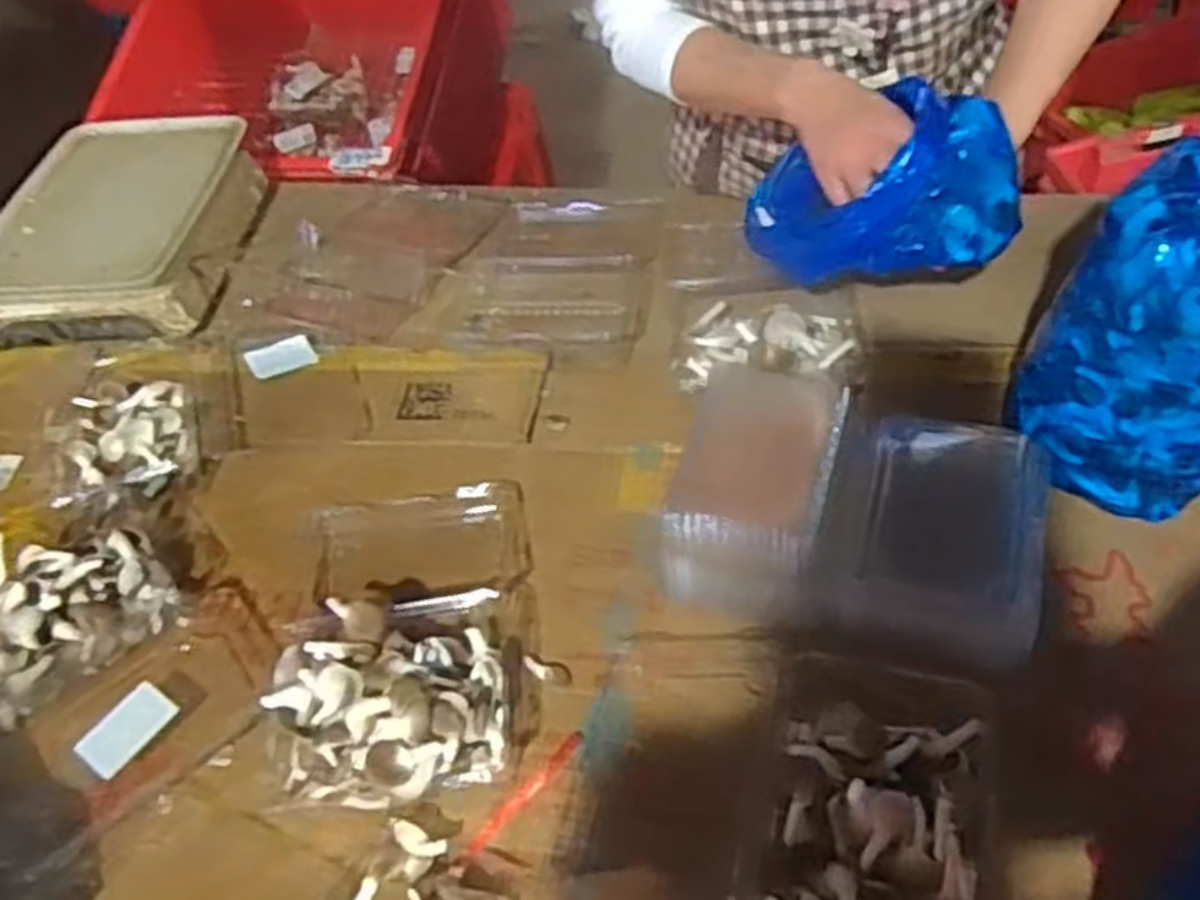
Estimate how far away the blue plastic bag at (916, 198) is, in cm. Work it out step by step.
Edges: (746, 202), (1020, 202)
True size ≈ 21.7 cm
Apparent size = 1020 - 746 = 274 px
Focal length ≈ 1020 px
Distance from the camera = focal length · true size / apparent size = 1020 · 21.7 / 274 = 80.8 cm
